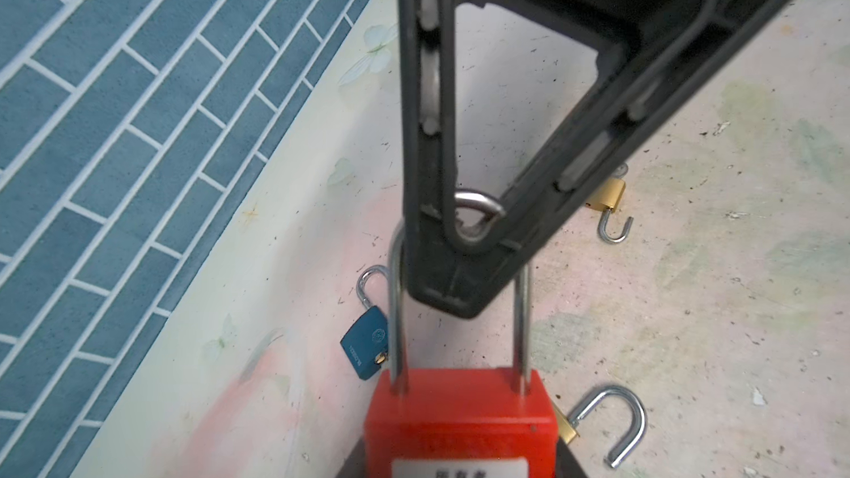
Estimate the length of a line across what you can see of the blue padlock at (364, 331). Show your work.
True span ≈ 8.7 cm
Edges: (363, 379), (366, 269)
Span in pixels = √((366 - 363)² + (379 - 269)²) = 110 px
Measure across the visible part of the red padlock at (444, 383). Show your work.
True span ≈ 3.7 cm
Edges: (377, 383), (542, 383)
Span in pixels = 542 - 377 = 165 px
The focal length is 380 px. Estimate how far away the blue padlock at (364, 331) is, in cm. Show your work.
Depth = focal length × true span / span in pixels = 380 × 8.7 / 110 = 30.1 cm
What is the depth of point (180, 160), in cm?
45.1
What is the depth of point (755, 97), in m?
0.241
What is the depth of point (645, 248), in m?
0.229
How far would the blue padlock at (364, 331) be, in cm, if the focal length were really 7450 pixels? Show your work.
Depth = focal length × true span / span in pixels = 7450 × 8.7 / 110 = 589.2 cm
